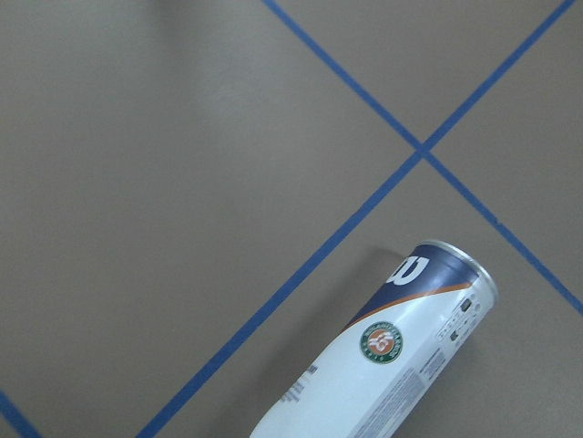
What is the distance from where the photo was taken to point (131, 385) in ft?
1.074

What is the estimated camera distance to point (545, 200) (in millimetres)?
430

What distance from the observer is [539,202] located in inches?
16.87

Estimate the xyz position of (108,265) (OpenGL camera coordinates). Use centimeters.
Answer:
(-15.0, -3.7, -34.8)

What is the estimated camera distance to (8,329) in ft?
1.063

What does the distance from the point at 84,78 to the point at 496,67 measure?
42.6 centimetres

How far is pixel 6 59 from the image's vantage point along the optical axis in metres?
0.380

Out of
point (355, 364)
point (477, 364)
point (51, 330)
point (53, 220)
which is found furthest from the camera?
point (477, 364)

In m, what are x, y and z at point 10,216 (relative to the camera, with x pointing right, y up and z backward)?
(-0.230, 0.003, -0.345)

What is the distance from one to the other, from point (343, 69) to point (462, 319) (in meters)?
0.271

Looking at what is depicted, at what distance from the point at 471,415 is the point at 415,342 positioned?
0.135 m

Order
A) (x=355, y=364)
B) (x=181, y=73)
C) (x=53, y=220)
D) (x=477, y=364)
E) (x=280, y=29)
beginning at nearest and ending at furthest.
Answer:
(x=355, y=364) → (x=53, y=220) → (x=477, y=364) → (x=181, y=73) → (x=280, y=29)

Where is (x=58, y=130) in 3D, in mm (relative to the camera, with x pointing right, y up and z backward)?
(-204, 79, -370)

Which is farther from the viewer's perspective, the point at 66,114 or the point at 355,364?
the point at 66,114

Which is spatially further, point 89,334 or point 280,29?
point 280,29

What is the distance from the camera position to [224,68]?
41.2 centimetres

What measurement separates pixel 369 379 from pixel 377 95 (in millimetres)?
282

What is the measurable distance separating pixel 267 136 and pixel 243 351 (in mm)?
195

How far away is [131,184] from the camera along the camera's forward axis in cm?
36.8

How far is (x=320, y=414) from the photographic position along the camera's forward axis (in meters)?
0.266

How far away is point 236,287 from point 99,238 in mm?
121

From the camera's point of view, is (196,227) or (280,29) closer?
(196,227)

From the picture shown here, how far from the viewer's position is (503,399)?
36.9 cm
